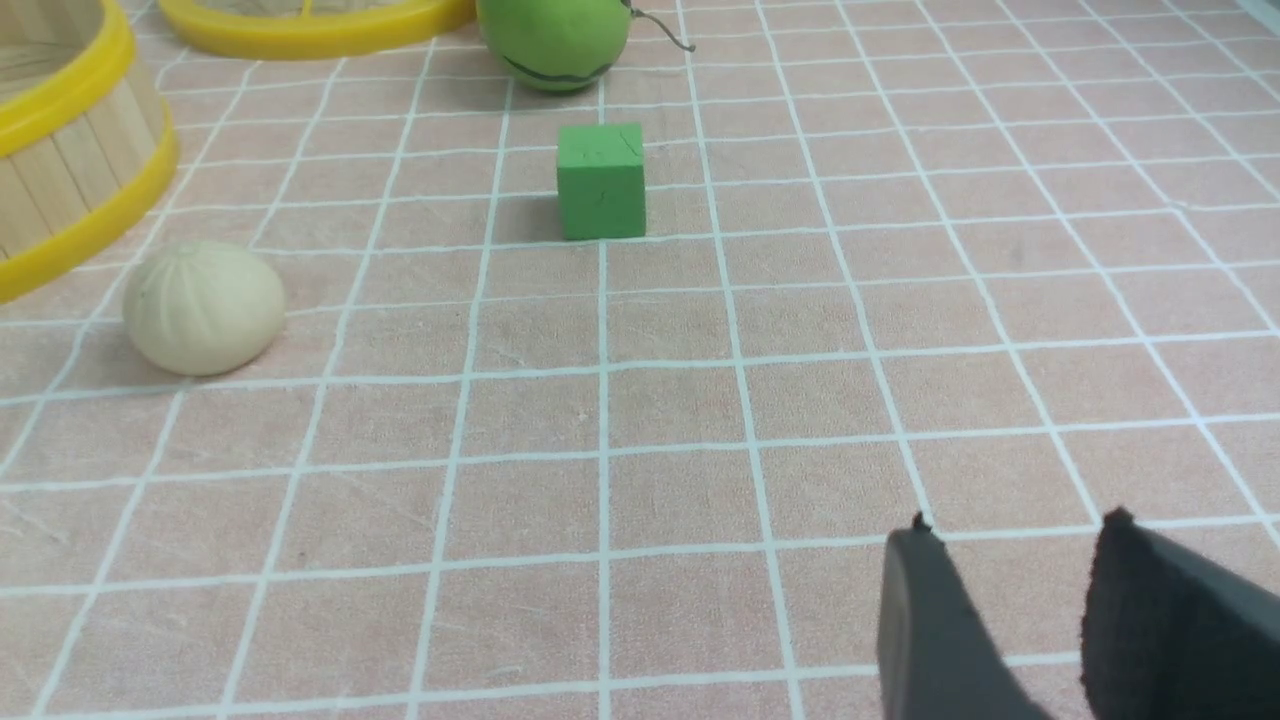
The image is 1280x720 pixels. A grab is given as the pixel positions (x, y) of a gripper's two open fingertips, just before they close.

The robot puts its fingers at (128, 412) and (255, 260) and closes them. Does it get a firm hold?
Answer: Yes

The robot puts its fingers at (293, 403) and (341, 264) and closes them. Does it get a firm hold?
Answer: No

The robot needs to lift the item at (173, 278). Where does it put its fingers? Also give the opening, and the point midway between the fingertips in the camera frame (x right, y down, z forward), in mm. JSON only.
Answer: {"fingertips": [[102, 350], [329, 305]], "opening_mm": 79, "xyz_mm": [-160, -18, 331]}

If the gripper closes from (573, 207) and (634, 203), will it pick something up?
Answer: No

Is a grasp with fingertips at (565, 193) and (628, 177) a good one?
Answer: No

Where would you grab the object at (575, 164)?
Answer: [[538, 205], [671, 197]]

